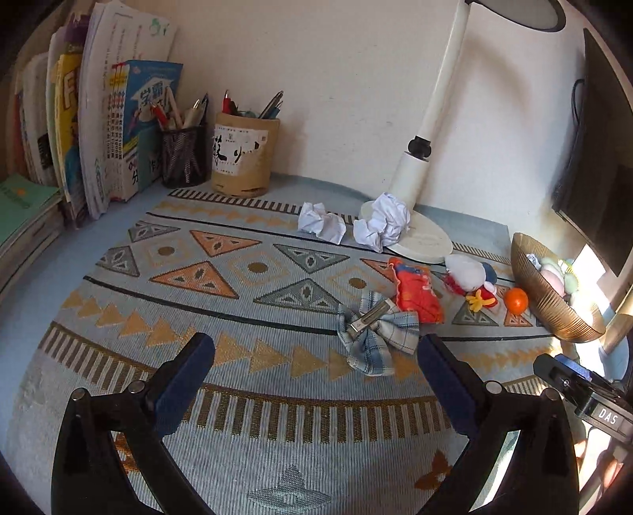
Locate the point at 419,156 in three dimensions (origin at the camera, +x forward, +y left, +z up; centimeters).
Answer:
(32.1, -15.4, 15.3)

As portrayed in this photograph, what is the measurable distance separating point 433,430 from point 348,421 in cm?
6.7

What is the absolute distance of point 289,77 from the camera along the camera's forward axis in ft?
1.02

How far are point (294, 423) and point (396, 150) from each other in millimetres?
416

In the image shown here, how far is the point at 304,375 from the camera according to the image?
0.15 m

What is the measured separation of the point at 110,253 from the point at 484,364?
0.40 m

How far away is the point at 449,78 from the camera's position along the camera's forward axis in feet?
0.79

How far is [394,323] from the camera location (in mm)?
198

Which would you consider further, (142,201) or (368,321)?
(142,201)

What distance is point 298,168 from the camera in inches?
16.00

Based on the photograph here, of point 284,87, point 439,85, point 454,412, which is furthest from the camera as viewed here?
point 284,87

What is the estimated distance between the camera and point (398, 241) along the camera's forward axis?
0.30 meters

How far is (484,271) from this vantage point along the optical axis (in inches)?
10.25

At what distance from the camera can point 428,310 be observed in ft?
0.69

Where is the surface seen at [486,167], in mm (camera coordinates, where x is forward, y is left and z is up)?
(385, -349, 187)

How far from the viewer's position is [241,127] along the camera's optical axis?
10.92 inches

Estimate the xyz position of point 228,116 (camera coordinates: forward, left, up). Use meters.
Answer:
(0.272, 0.116, 0.189)

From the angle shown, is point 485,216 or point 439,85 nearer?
point 439,85

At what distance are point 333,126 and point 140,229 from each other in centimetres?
32.7

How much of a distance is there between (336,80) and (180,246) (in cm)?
33.4

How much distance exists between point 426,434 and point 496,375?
0.374ft

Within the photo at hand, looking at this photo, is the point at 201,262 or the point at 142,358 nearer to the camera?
the point at 142,358

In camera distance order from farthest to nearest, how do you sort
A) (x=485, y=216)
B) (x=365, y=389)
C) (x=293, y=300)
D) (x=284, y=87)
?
(x=485, y=216), (x=284, y=87), (x=293, y=300), (x=365, y=389)
